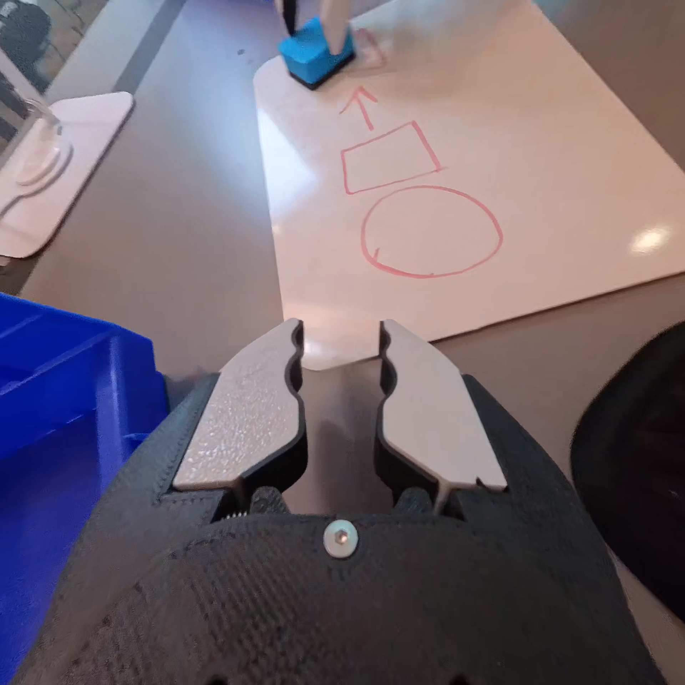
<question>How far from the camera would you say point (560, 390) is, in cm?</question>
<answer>13.7</answer>
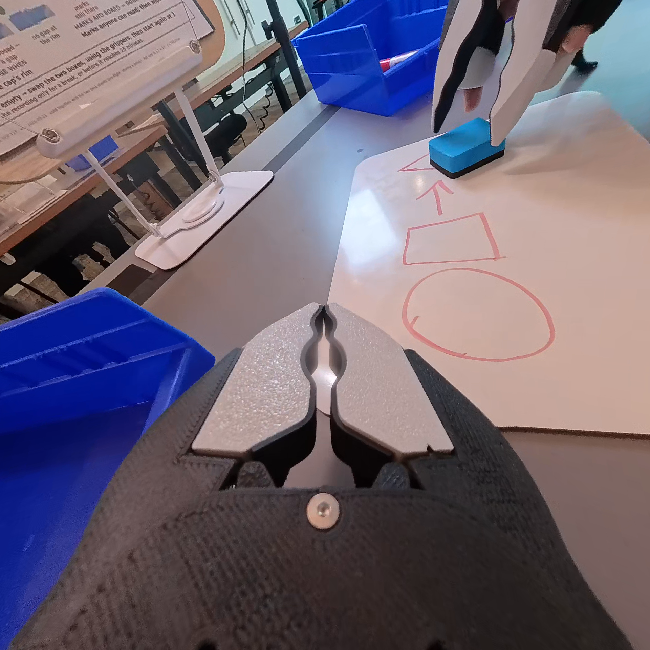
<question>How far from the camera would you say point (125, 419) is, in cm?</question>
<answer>23.0</answer>
